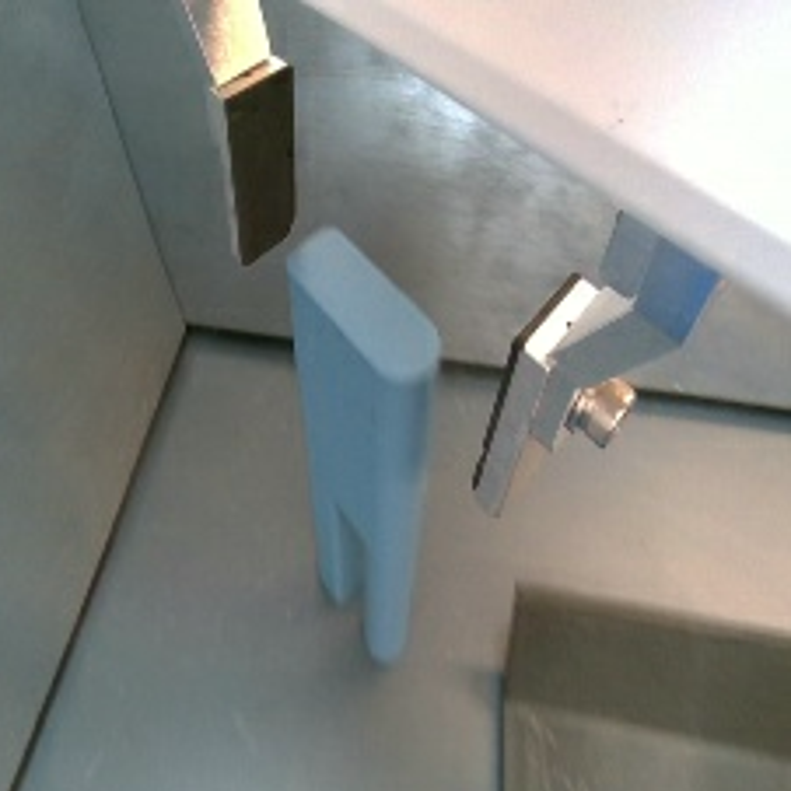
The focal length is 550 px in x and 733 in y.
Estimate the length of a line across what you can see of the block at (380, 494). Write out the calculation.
Physical span ~ 14.7 cm
Opposite edges: (359, 253), (395, 654)
Apparent span = sqrt((395 - 359)**2 + (654 - 253)**2) = 403 px
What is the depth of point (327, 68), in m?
0.317
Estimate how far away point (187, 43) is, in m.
0.329
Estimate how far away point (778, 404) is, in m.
0.305
